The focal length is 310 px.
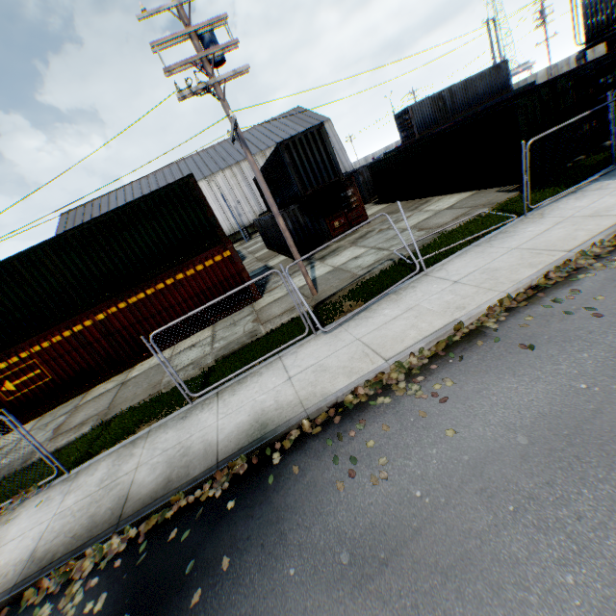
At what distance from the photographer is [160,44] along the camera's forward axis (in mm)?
8516

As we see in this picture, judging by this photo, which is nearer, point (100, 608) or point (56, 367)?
point (100, 608)

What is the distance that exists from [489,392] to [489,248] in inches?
214

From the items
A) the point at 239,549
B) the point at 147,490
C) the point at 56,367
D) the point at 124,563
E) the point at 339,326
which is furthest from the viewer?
the point at 56,367

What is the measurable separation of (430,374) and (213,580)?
14.7 feet

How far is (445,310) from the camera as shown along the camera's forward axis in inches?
271

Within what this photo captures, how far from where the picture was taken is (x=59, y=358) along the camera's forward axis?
42.3ft

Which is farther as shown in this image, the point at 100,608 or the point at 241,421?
the point at 241,421

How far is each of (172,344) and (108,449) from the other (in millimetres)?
6139

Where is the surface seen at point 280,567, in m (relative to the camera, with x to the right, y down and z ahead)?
(-0.34, 3.20, 3.79)

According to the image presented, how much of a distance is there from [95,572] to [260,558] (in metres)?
3.11

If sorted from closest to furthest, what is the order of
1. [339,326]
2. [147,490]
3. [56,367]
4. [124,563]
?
[124,563] → [147,490] → [339,326] → [56,367]

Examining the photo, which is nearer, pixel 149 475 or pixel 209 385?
pixel 149 475

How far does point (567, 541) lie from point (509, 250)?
692 centimetres

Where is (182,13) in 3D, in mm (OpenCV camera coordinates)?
(-3476, -8137, 8523)

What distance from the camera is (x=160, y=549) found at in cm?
480

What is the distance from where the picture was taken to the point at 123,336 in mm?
13383

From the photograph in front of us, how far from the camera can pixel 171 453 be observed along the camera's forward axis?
6.57 meters

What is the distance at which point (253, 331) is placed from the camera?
1105 centimetres

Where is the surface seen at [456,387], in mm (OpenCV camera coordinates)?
(2452, 1309, 5078)

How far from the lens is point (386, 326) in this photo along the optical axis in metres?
7.35

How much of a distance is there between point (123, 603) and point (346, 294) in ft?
29.4

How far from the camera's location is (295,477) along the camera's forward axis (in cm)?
488
